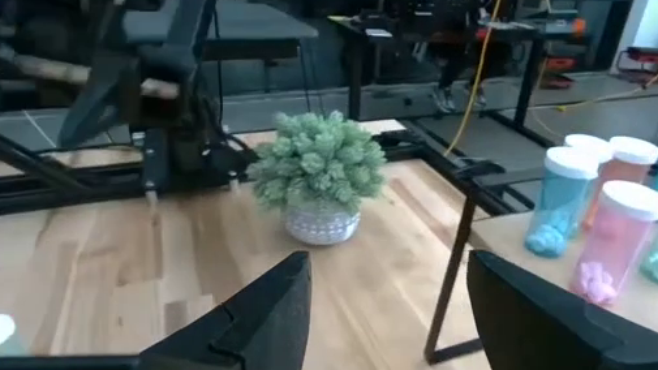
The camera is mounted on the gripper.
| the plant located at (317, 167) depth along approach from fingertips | 30.4 centimeters. |
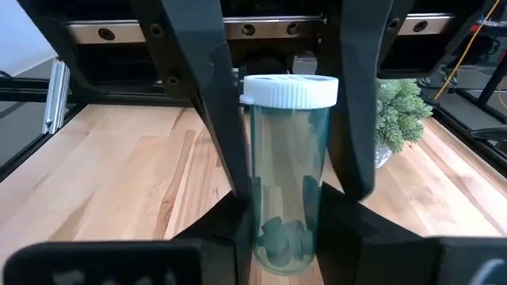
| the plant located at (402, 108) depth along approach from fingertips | 22.4 centimeters. |
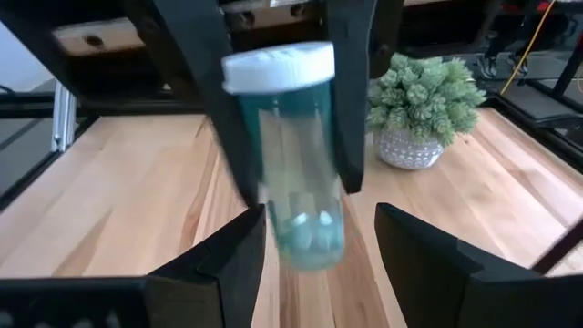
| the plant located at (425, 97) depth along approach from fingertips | 23.2 centimeters. |
